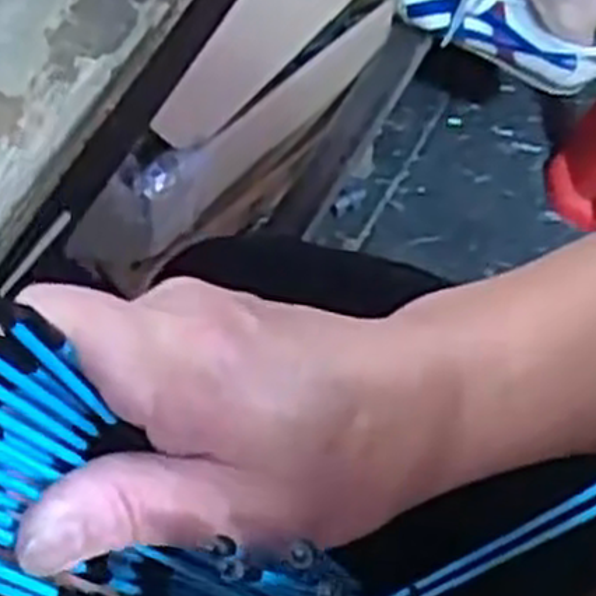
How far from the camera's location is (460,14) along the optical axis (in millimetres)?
1043

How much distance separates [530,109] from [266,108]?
0.405 meters

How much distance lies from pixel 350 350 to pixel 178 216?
0.730 m

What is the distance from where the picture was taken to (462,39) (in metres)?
1.053

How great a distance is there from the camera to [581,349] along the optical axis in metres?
0.264

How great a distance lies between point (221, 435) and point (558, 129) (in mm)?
1088

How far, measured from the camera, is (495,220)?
4.000ft

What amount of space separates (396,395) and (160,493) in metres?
0.057

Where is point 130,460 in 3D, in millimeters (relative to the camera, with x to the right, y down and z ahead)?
(-37, 36, 238)

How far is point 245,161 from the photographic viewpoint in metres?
0.987

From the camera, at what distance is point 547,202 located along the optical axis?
1.230 metres

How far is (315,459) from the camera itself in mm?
236

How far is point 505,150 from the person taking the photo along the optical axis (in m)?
1.249

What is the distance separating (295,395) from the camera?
23.4 centimetres

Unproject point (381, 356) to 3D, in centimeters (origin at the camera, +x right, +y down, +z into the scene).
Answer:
(1.8, 1.3, 25.1)

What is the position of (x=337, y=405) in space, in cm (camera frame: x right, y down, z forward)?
(0.8, 2.3, 23.8)

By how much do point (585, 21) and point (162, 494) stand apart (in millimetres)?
860
